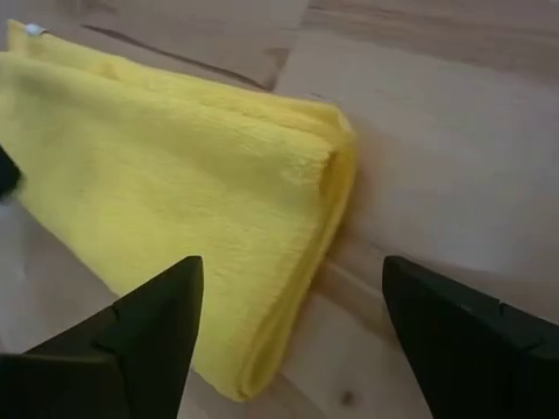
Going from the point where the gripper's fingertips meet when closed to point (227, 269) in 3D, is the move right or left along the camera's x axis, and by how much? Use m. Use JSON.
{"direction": "left", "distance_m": 0.026}

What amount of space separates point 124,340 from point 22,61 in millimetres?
256

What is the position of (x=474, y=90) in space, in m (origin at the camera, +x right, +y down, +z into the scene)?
(0.052, -0.032, 0.101)

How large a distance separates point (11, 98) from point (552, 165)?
0.31 m

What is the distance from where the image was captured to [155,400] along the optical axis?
7.1cm

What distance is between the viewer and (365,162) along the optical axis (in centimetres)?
11.7

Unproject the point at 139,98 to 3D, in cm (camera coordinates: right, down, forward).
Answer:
(-6.2, -4.9, 16.5)

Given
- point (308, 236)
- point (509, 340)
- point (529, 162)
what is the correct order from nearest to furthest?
point (509, 340) → point (529, 162) → point (308, 236)

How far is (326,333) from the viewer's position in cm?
12.0

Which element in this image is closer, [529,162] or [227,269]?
[529,162]

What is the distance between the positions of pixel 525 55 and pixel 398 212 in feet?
0.16

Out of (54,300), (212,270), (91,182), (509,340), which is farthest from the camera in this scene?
(54,300)

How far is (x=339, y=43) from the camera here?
0.12 metres

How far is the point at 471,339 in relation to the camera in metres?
0.07

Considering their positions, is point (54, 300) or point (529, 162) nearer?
point (529, 162)

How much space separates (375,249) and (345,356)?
34 mm

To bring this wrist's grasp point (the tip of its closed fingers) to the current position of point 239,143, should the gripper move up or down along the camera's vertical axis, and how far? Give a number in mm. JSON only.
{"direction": "up", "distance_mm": 41}

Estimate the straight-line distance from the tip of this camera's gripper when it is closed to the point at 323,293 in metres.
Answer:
0.02

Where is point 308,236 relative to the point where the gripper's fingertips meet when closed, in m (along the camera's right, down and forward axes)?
(0.001, -0.010, 0.008)

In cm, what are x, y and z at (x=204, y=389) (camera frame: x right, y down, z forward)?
(-2.9, 7.0, 14.7)

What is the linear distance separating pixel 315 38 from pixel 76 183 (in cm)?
14.7

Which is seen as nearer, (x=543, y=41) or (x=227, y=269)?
(x=543, y=41)

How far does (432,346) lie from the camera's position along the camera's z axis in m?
0.08

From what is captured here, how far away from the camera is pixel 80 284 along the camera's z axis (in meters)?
0.20

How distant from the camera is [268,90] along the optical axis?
0.459ft

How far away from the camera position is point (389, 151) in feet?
0.37

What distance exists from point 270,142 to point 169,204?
0.06 m
